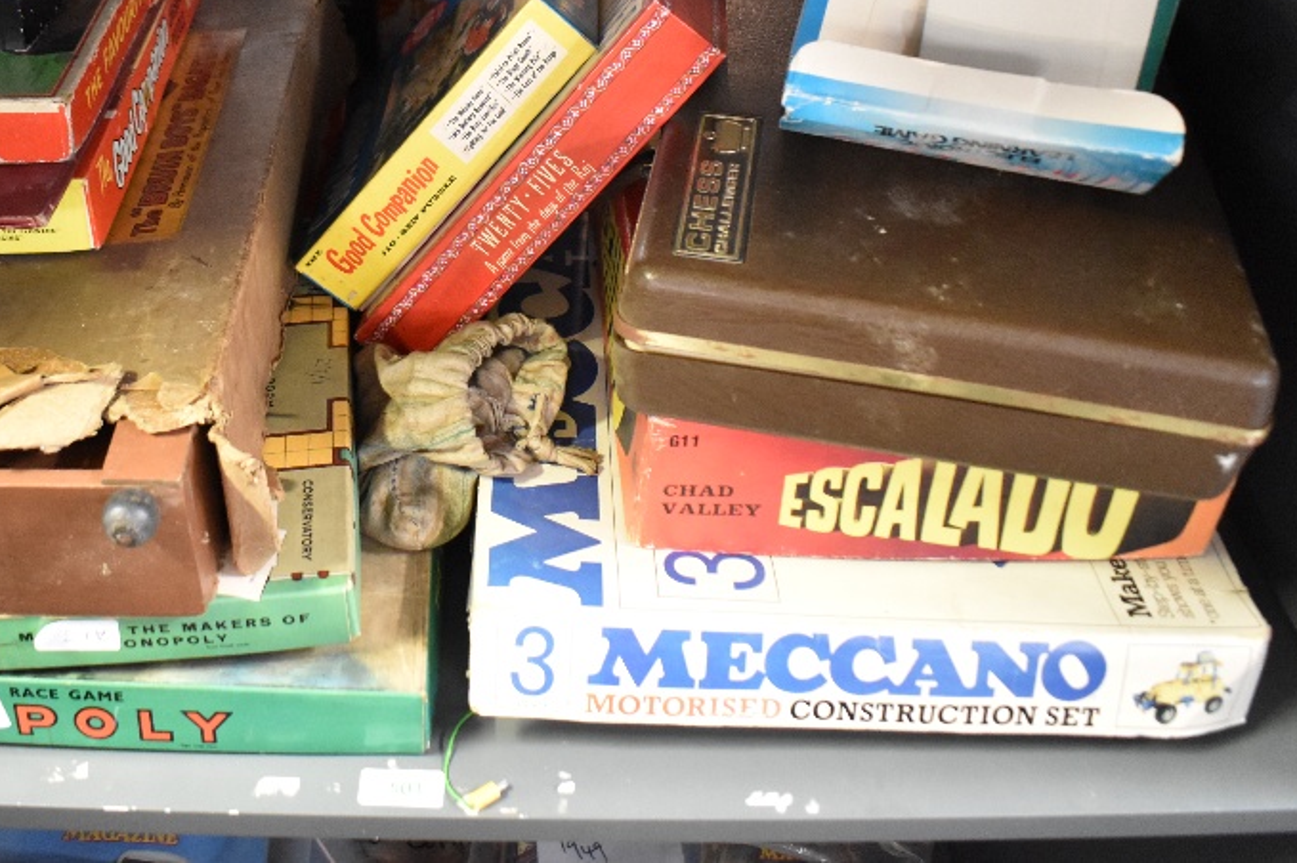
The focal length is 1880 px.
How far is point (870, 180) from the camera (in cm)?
96.2
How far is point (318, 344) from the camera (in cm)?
106.3
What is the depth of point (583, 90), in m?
0.978
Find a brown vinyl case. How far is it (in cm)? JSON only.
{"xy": [927, 283], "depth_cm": 89.4}
